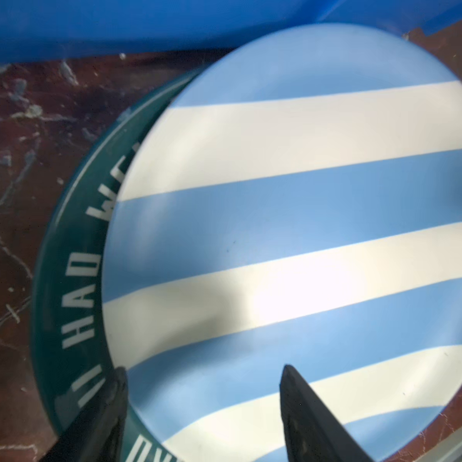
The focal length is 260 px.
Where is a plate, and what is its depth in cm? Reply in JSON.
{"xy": [71, 363], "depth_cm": 9.9}
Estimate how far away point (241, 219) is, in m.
0.112
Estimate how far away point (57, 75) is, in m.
0.111
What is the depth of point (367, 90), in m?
0.111
